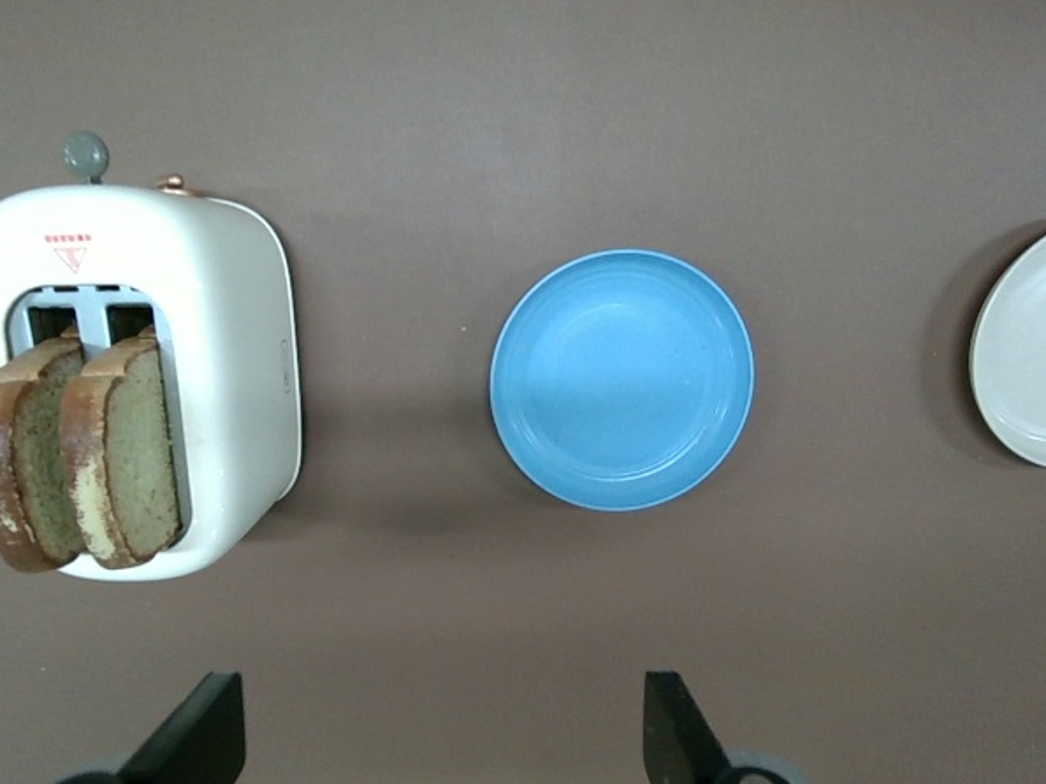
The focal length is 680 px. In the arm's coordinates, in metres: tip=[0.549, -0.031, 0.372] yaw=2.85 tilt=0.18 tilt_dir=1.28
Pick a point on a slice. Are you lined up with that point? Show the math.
Slice: at (13, 449)
Where the gripper would land: (475, 382)
Offset right in the image ~ -0.203 m
Offset up in the image ~ 0.018 m (measured parallel to the ground, though from here the point appears below the landing spot)
Image right, in the arm's axes = (cos(yaw), sin(yaw)) = (cos(2.85), sin(2.85)) = (-0.958, 0.287)
Image up, in the arm's axes = (-sin(yaw), cos(yaw)) = (-0.287, -0.958)
Move = offset right * image right + offset up * image up = -0.203 * (-0.958, 0.287) + 0.018 * (-0.287, -0.958) = (0.189, -0.076) m
New position = tip + move = (0.549, -0.031) + (0.189, -0.076) = (0.738, -0.107) m
Distance to move = sqrt(0.189**2 + (-0.076)**2) = 0.204 m
Lined up (within 0.02 m)? 0.204 >= 0.02, so no
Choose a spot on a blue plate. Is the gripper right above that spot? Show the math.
Blue plate: at (621, 364)
Where the gripper would land: (475, 382)
Offset right in the image ~ 0.112 m
Offset up in the image ~ 0.012 m
Image right, in the arm's axes = (cos(yaw), sin(yaw)) = (cos(2.85), sin(2.85)) = (-0.958, 0.287)
Image up, in the arm's axes = (-sin(yaw), cos(yaw)) = (-0.287, -0.958)
Move = offset right * image right + offset up * image up = 0.112 * (-0.958, 0.287) + 0.012 * (-0.287, -0.958) = (-0.111, 0.021) m
New position = tip + move = (0.549, -0.031) + (-0.111, 0.021) = (0.438, -0.010) m
Distance to move = sqrt((-0.111)**2 + 0.021**2) = 0.113 m
Lined up (within 0.02 m)? 0.113 >= 0.02, so no
